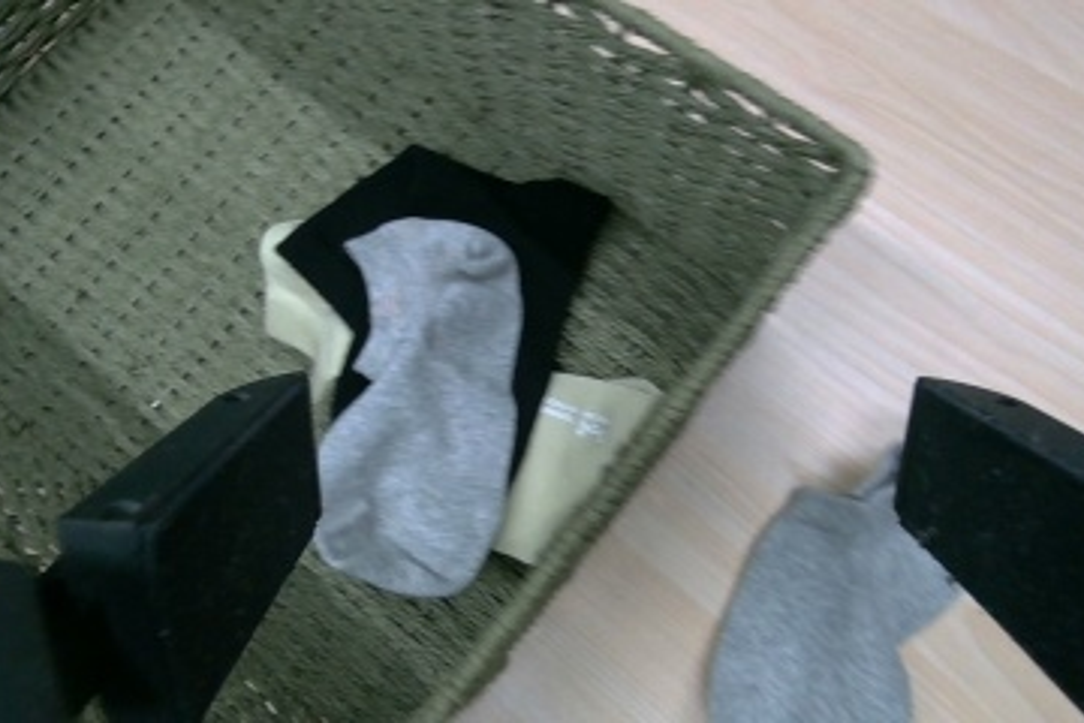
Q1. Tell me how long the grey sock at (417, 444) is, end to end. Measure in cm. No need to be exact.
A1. 14 cm.

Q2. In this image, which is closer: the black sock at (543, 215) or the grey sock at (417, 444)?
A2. The grey sock.

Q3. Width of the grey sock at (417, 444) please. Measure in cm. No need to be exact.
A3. 6 cm.

